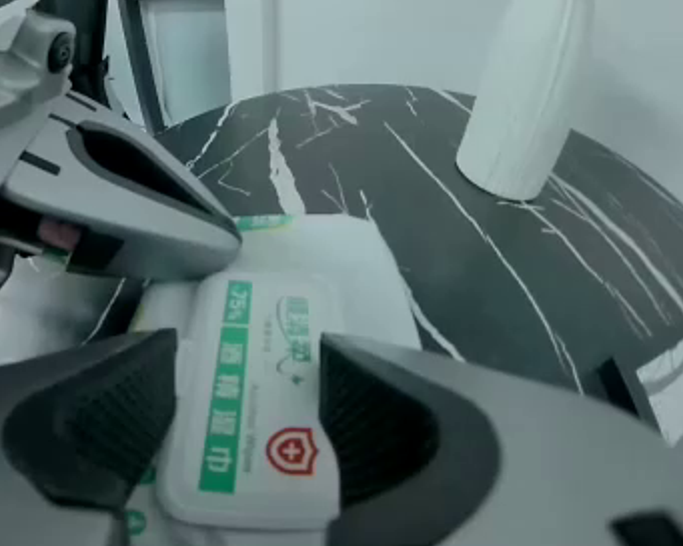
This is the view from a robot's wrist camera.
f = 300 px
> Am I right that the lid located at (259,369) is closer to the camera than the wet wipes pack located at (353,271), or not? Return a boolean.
True
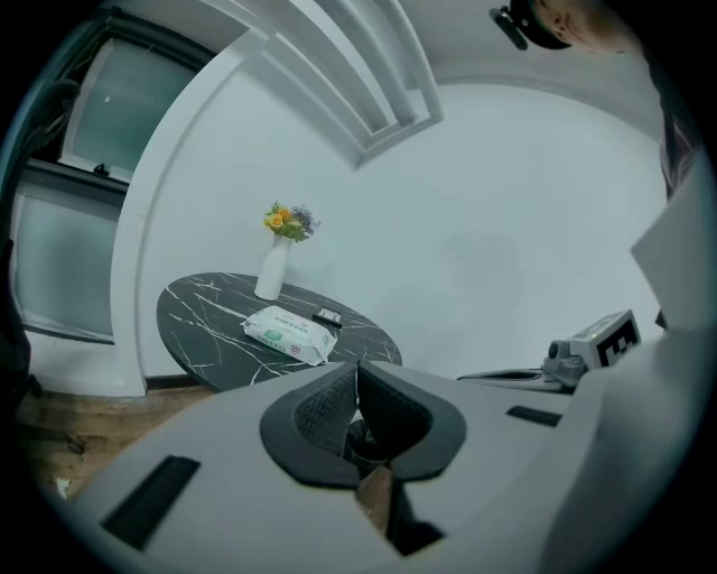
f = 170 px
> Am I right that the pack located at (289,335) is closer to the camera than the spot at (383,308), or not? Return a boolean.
True
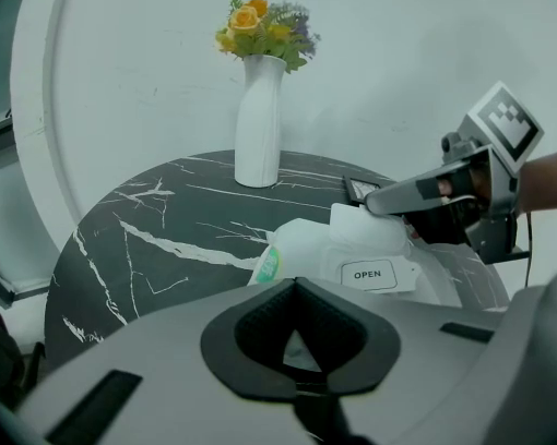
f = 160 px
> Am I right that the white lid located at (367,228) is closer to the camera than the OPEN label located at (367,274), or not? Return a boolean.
False
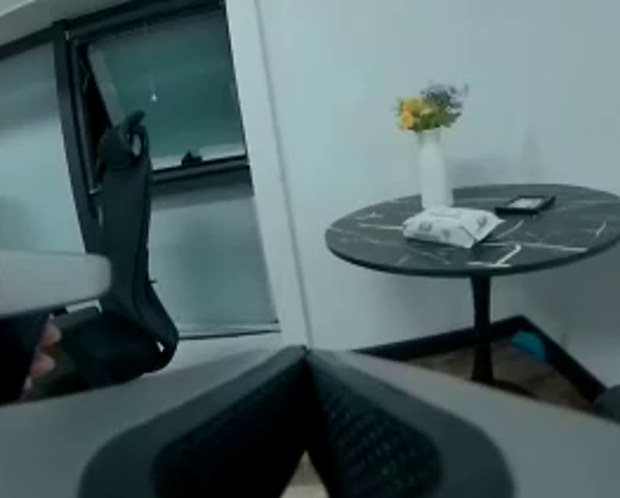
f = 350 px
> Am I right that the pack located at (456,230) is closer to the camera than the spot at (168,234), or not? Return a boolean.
True
